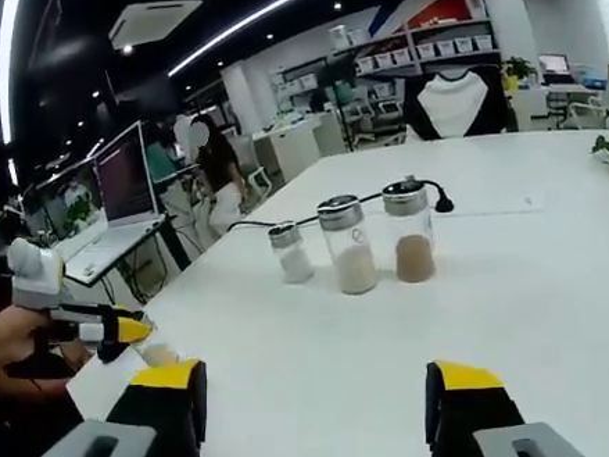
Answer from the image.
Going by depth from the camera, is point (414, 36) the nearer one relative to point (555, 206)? No
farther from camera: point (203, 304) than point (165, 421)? Yes
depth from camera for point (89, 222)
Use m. 2.350 metres
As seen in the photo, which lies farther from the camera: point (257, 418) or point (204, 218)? Point (204, 218)
